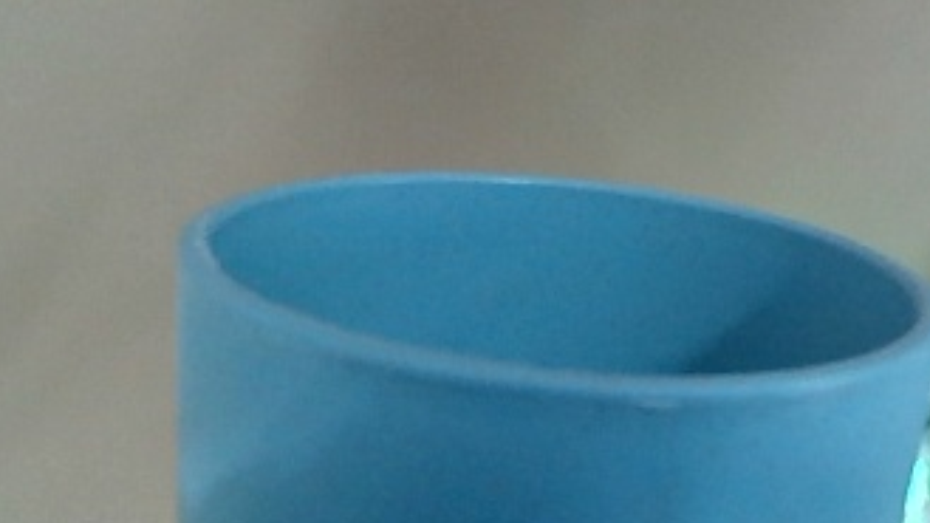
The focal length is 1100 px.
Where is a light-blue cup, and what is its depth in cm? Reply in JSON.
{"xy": [544, 456], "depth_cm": 8.1}
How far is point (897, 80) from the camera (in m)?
0.553
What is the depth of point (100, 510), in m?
0.553
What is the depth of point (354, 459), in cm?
8.4
